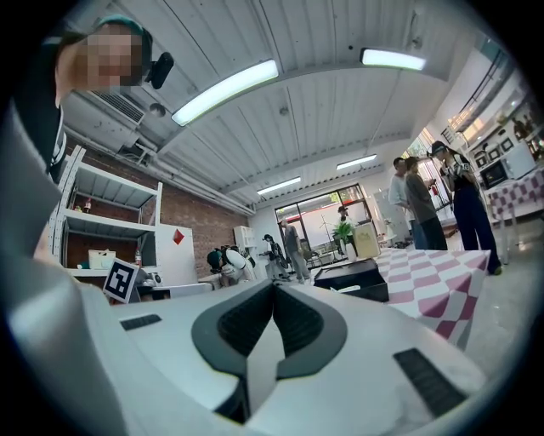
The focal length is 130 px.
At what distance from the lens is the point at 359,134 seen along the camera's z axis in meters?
2.39

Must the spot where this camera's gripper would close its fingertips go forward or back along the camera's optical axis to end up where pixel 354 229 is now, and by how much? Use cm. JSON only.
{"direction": "forward", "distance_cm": 72.0}

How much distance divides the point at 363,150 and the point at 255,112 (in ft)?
9.77

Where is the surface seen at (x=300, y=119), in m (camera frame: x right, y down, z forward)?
(0.492, -1.641, 1.906)

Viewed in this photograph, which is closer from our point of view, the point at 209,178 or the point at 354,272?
the point at 354,272

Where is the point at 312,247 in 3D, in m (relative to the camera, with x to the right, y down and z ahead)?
(1.416, 1.168, 4.323)

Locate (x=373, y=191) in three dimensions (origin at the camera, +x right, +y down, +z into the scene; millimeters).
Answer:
(3628, -823, 3850)

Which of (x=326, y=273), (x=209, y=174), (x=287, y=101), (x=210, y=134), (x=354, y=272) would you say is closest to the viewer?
(x=354, y=272)

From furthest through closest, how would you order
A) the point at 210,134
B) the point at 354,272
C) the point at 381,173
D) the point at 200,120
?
the point at 381,173, the point at 210,134, the point at 200,120, the point at 354,272

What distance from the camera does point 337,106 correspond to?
166.9 cm

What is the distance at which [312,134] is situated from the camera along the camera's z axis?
2.30 metres

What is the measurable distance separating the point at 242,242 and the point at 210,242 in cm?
111.0

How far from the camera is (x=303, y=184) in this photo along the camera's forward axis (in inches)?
175.07

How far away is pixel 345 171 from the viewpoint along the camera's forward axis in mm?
4105

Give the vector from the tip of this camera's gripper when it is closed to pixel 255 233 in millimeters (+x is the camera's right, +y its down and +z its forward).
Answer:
(-610, 668, 4562)

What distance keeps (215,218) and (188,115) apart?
258.6cm

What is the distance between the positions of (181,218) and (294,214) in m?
3.47

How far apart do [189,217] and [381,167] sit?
20.256 ft

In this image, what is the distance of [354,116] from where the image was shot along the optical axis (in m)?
1.89

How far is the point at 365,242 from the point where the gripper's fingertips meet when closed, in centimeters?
92.3

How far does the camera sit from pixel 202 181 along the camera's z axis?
2.84 metres

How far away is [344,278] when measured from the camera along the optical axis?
42.1 cm

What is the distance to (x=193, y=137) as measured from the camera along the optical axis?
1738mm

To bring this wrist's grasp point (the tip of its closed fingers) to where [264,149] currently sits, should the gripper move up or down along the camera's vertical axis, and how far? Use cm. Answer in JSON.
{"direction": "up", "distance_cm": 138.4}

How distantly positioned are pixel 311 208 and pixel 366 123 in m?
3.06

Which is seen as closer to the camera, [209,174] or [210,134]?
[210,134]

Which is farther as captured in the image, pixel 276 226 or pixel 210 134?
pixel 276 226
